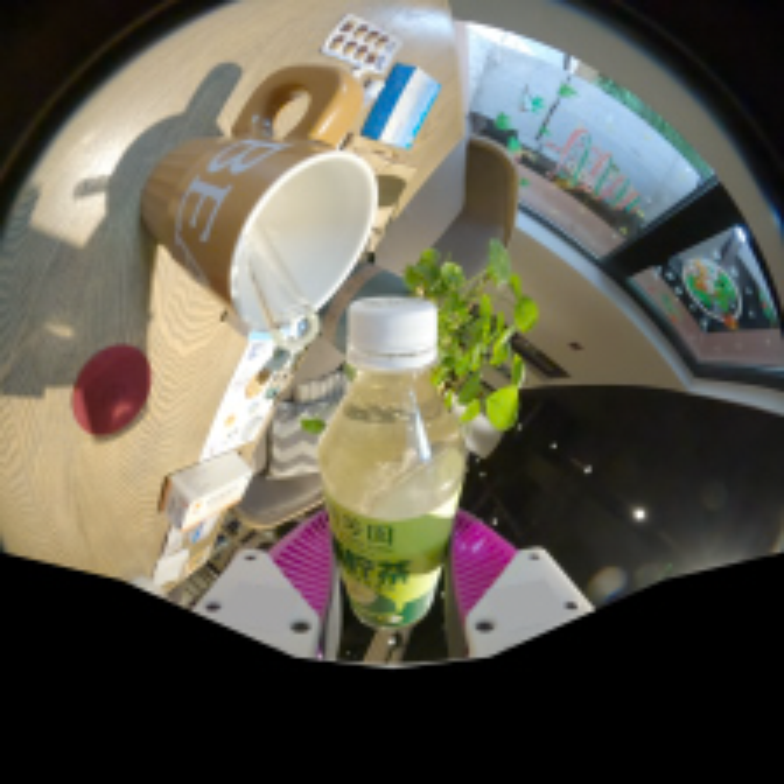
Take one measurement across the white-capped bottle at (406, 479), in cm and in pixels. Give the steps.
Real size ≈ 4.5 cm
Opposite edges: (323, 479), (463, 479)
Size in the image = 463 - 323 = 140 px
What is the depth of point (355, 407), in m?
0.091
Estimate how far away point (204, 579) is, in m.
2.508
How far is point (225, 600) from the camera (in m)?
0.063
